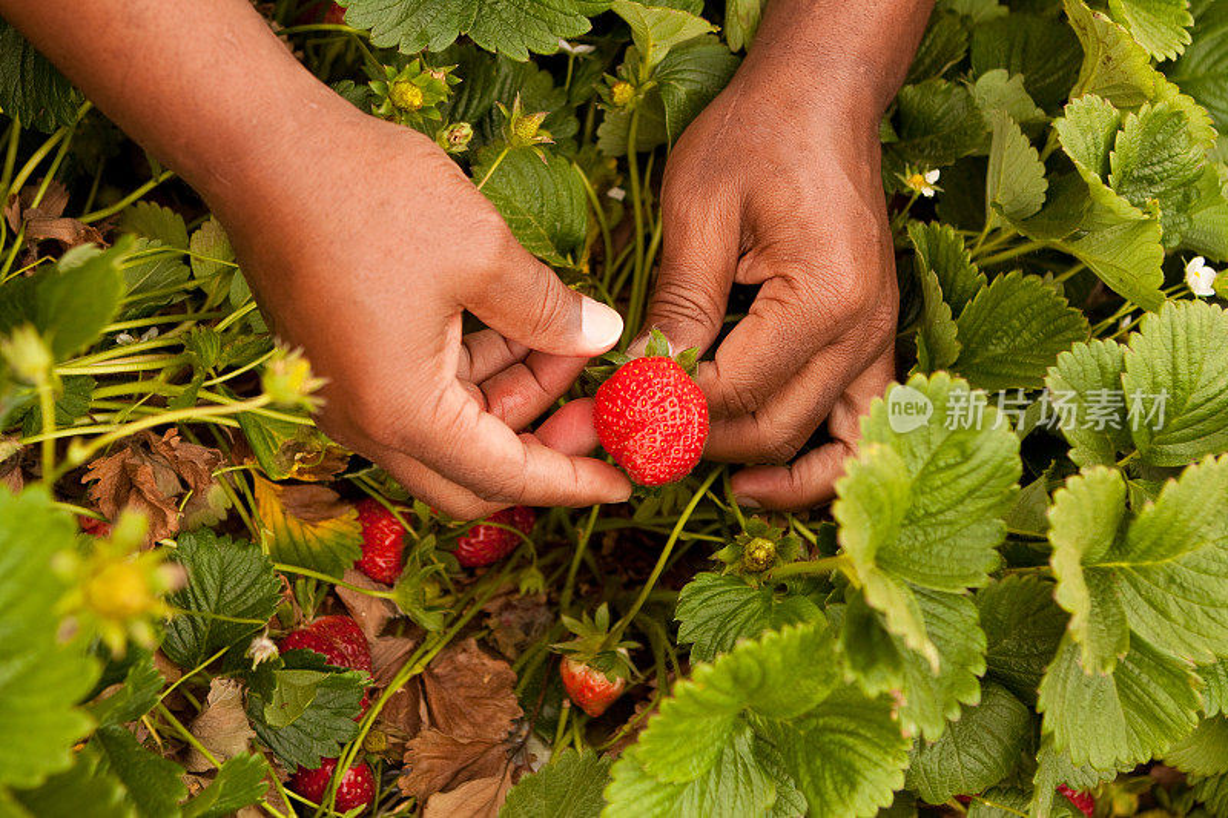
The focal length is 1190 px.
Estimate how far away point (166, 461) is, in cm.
34.6
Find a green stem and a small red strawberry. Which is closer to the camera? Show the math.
Green stem: at (660, 560), depth: about 34.4 cm
Small red strawberry: at (653, 418), depth: about 29.9 cm
Depths: 29.9 < 34.4
Answer: small red strawberry
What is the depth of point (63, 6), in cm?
27.4
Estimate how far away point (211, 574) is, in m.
0.34
